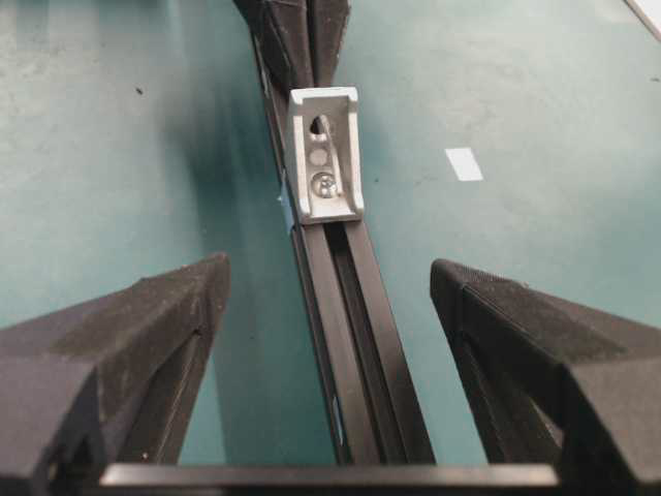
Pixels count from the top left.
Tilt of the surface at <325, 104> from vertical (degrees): 4 deg
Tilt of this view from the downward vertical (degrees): 38 deg
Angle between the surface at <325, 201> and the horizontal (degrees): 4 deg
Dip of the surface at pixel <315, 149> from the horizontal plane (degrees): 54 deg
